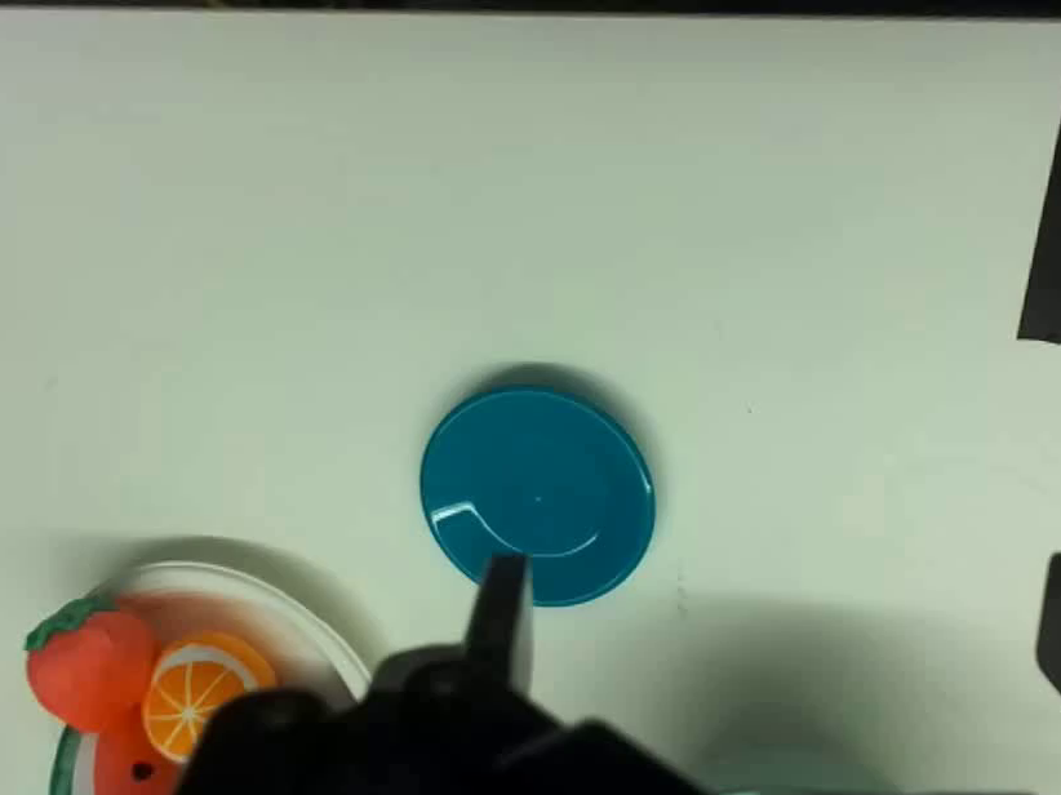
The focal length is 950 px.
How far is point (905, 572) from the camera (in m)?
0.38
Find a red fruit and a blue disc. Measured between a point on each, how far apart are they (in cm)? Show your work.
Red fruit: pixel (93, 647), depth ≈ 39.5 cm
Blue disc: pixel (535, 469), depth ≈ 38.7 cm
Gap across the image ≈ 19.9 cm
Depth gap = 39.5 − 38.7 = 0.8 cm
Distance = √(gap across the image² + depth gap²) = √(19.9² + 0.8²) = 19.9 cm
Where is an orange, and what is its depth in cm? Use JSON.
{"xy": [208, 669], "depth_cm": 41.3}
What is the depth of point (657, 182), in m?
0.35
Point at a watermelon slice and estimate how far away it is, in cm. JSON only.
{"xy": [110, 772], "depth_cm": 42.4}
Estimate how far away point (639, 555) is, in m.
0.39
